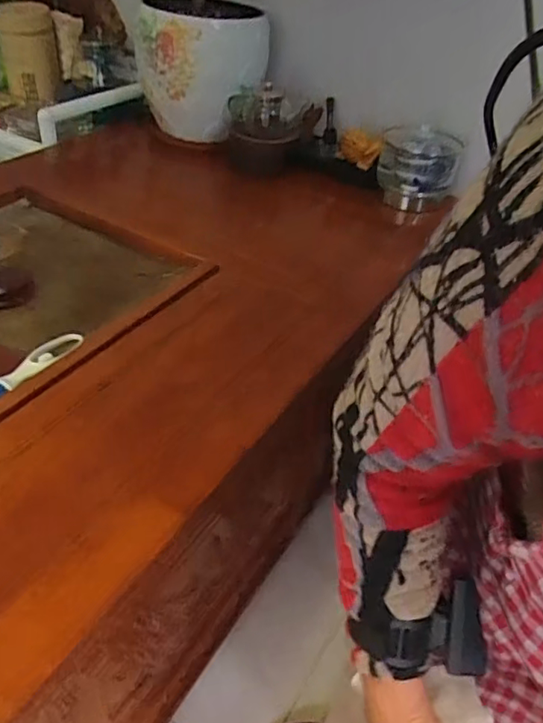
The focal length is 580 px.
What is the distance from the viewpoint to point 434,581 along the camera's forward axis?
1.360ft

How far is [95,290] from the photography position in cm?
93.3

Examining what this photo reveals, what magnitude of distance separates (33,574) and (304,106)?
0.96m

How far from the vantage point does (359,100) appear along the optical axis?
1.15 metres

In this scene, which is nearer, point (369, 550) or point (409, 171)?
point (369, 550)

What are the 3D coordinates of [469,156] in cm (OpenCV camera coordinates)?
(37.9, -39.2, 110.2)

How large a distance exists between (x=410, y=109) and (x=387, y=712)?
3.762ft

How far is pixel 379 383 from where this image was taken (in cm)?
32.1

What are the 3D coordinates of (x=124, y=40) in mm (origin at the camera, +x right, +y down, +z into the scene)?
(-383, -834, 1496)

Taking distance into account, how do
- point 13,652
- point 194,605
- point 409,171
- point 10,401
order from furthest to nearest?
point 409,171
point 194,605
point 10,401
point 13,652

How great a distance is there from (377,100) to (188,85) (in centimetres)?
38.2

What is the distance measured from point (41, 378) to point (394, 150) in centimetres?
79.1

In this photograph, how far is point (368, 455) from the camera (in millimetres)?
362

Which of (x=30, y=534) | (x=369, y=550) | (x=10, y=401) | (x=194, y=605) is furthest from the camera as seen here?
(x=194, y=605)

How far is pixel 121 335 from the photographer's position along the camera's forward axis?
0.74m

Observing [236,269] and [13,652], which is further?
[236,269]

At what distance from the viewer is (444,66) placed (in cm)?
116.0

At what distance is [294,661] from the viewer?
4.082 ft

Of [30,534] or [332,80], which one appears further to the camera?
[332,80]

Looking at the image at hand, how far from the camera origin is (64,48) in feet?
5.19

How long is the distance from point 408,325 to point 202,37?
0.93 meters

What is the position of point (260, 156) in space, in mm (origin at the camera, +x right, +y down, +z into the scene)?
(-23, -430, 1206)

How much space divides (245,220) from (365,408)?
103.2 centimetres
